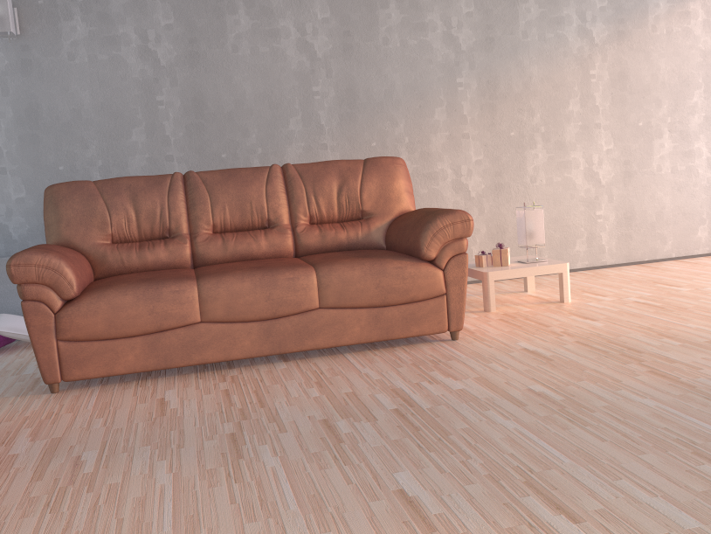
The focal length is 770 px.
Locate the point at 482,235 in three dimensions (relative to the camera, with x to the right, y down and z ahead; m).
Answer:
(0.94, -0.23, 5.72)

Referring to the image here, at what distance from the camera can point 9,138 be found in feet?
16.1

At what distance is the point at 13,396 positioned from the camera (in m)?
3.50

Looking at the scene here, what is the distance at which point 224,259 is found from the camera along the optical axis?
4.15 m

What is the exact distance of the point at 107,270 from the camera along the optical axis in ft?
13.3

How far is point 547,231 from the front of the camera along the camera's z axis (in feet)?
19.1

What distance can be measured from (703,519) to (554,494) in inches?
14.1

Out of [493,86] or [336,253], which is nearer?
[336,253]

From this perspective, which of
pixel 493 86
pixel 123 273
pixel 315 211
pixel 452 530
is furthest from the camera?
pixel 493 86

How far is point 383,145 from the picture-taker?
548 centimetres

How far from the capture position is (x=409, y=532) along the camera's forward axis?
6.15ft

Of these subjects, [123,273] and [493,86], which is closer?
[123,273]

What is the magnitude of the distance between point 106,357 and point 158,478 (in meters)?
1.28

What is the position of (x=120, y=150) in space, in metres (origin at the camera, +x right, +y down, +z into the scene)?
(-1.55, -0.77, 5.08)

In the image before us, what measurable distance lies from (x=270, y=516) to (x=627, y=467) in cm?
99

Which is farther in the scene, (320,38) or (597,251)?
(597,251)

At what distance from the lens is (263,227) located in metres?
4.33

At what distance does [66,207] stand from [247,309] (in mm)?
1252

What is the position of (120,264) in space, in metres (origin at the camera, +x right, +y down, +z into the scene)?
(-1.23, -0.01, 4.04)

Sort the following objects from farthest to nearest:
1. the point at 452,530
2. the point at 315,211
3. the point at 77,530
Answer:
the point at 315,211 → the point at 77,530 → the point at 452,530

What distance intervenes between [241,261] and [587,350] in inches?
71.4

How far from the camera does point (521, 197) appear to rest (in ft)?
18.9

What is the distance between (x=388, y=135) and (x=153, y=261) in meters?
2.12
